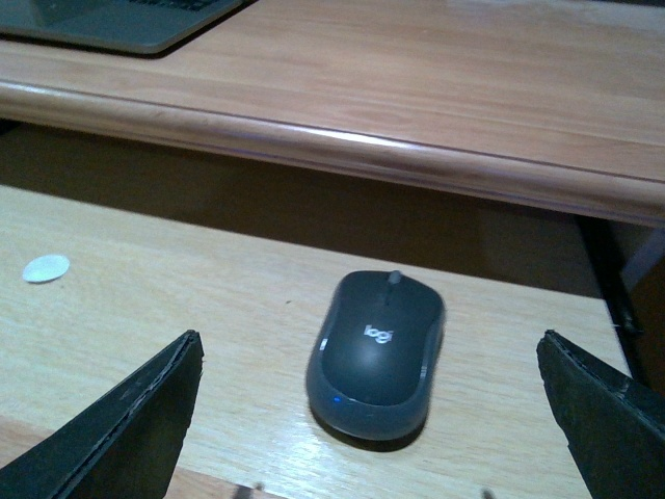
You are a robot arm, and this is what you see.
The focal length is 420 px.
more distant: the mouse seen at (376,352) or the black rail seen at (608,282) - The black rail.
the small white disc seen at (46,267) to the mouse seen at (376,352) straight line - 20.8 centimeters.
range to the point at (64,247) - 26.4 centimeters.
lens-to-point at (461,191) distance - 23.9 centimeters.
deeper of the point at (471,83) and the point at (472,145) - The point at (471,83).
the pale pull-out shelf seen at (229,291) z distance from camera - 24.2 centimeters.
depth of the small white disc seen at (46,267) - 24.9 centimeters.
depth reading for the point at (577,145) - 25.1 centimeters.
